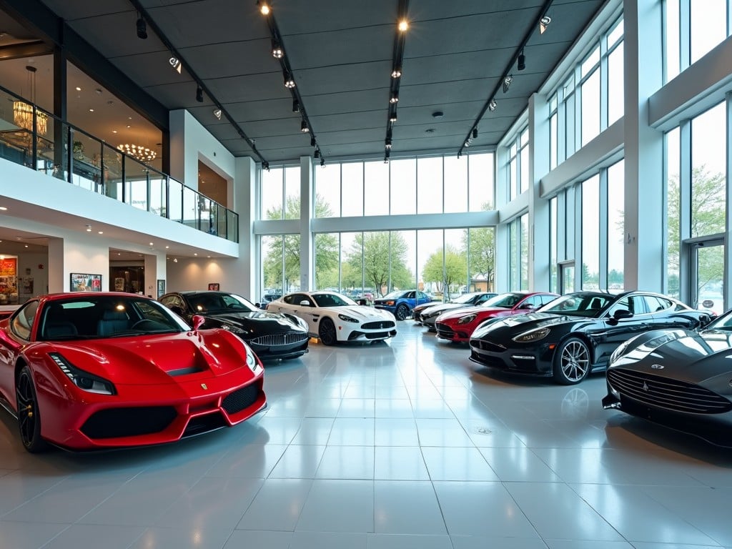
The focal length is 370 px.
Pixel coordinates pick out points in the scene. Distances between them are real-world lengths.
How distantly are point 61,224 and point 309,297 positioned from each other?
19.2ft

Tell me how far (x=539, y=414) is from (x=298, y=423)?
7.82 ft

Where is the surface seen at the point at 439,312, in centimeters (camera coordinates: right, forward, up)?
(215, 1100, -110)

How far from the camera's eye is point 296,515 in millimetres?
2045

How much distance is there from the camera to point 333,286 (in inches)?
754

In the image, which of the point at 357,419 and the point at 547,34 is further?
the point at 547,34

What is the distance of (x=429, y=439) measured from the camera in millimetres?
3121

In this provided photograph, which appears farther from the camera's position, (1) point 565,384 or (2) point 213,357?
(1) point 565,384

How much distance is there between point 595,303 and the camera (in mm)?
5555

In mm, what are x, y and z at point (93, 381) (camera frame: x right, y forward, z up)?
(-1798, 2471, -705)

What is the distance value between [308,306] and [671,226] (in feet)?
26.8

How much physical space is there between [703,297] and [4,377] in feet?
35.1

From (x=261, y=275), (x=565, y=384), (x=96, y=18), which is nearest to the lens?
(x=565, y=384)

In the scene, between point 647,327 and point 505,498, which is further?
point 647,327

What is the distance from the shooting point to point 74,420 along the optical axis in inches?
93.6

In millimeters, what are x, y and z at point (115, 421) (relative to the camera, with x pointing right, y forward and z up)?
(-1653, 2473, -969)

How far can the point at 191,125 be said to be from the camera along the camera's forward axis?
13.7 metres

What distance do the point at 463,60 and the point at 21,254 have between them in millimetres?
16399

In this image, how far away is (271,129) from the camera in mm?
14969

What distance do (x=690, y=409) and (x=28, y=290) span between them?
1816 centimetres

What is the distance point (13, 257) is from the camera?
1358 cm

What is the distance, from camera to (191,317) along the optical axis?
6.23m

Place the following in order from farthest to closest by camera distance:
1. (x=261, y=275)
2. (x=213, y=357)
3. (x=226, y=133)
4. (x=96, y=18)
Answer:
(x=261, y=275) > (x=226, y=133) > (x=96, y=18) > (x=213, y=357)
